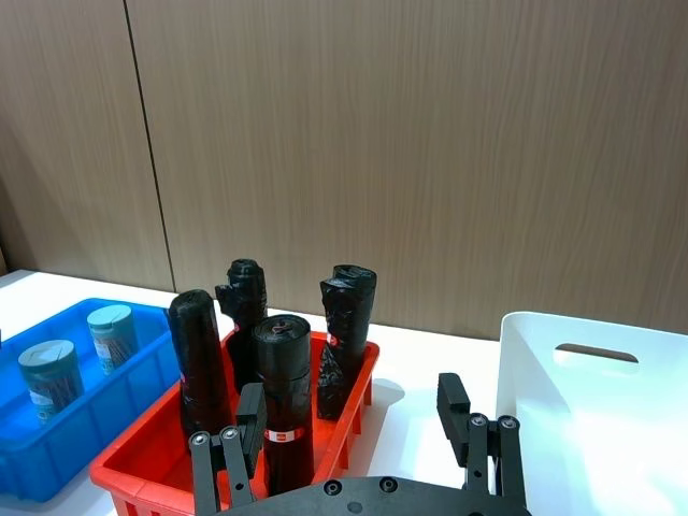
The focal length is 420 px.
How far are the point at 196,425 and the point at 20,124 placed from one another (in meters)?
0.671

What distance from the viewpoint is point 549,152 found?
0.500 m

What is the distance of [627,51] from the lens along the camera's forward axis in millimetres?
442

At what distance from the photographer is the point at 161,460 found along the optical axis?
0.387m

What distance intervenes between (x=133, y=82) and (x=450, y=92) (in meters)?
0.473

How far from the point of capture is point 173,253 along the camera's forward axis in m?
0.735

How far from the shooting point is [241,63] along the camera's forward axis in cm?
58.3

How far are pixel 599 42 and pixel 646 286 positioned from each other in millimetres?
294

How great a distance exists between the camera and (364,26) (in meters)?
0.517

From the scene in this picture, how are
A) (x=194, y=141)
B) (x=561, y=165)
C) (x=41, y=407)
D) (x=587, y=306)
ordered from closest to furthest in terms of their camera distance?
1. (x=41, y=407)
2. (x=561, y=165)
3. (x=587, y=306)
4. (x=194, y=141)

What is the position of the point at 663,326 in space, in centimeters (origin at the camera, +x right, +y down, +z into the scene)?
(40.7, 8.6, 53.0)

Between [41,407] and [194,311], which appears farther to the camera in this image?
[41,407]

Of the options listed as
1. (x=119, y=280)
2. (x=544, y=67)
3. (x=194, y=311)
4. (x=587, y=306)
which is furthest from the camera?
(x=119, y=280)

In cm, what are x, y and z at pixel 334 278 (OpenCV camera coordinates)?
(-0.7, 2.0, 42.8)

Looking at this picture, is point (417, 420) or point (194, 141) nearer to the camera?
point (417, 420)

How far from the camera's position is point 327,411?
0.454m

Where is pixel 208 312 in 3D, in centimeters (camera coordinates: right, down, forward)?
(-11.8, 4.7, 37.1)

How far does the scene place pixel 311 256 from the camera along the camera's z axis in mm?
655

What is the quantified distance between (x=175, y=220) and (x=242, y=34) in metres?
0.313

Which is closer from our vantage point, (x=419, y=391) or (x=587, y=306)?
(x=419, y=391)

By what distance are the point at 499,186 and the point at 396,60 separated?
202 mm

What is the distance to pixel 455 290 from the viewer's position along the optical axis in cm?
60.2

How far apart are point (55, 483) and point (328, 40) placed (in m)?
0.559
